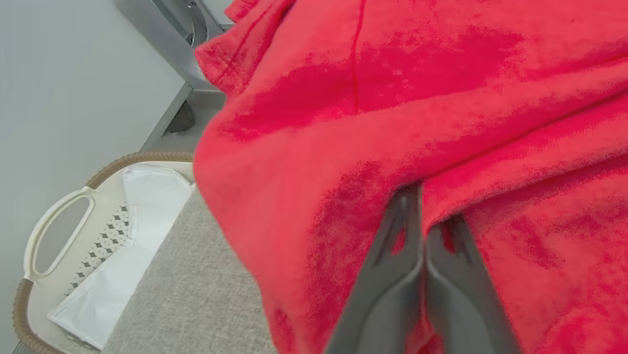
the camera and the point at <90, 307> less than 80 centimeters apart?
yes
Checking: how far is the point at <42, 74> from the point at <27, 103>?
Measured point to point, the point at <42, 74> and the point at <27, 103> are 0.039 meters apart.
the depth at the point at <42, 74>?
The point at <42, 74> has a depth from the camera of 0.586 meters.
